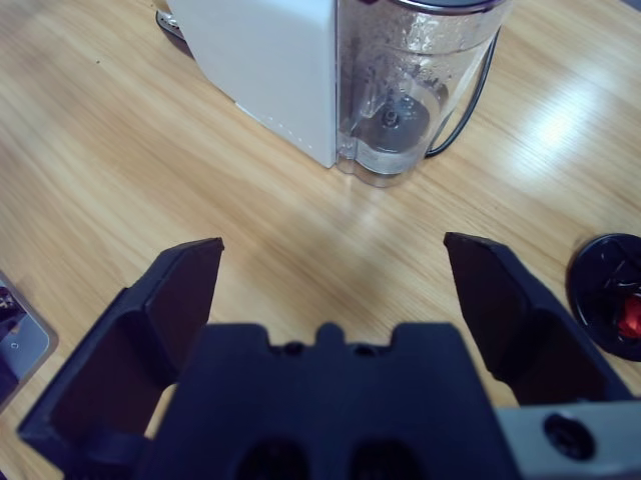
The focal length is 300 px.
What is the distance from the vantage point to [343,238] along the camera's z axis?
10.71 inches

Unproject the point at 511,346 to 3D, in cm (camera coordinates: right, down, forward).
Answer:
(4.9, 2.5, 8.0)

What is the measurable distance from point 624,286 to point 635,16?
14.32 inches

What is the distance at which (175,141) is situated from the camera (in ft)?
0.98

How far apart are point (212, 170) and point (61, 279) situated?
166mm

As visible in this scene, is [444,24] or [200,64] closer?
[444,24]

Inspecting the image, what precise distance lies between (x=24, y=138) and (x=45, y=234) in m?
0.12

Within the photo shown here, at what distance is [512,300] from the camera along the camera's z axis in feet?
0.26

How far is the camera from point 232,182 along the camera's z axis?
0.29 meters

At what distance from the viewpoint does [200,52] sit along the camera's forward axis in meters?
0.27

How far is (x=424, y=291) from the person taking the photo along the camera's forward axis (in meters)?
0.26

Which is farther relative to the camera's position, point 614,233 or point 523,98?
point 523,98

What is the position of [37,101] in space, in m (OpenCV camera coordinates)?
(-0.319, -0.168, 0.313)

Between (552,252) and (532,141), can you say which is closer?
(552,252)

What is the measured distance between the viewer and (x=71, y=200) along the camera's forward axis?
0.28 meters

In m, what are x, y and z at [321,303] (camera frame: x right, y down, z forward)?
(-0.007, 0.043, 0.258)

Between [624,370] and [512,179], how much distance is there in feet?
0.62

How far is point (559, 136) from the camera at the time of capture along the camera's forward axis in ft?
0.97

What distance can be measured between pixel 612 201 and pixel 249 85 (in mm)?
351

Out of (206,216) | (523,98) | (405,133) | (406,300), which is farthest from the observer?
(523,98)

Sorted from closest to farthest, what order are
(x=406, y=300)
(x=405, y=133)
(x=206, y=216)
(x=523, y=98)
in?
(x=405, y=133)
(x=406, y=300)
(x=206, y=216)
(x=523, y=98)

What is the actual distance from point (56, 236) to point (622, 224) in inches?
20.81

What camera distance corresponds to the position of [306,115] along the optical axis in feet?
0.76
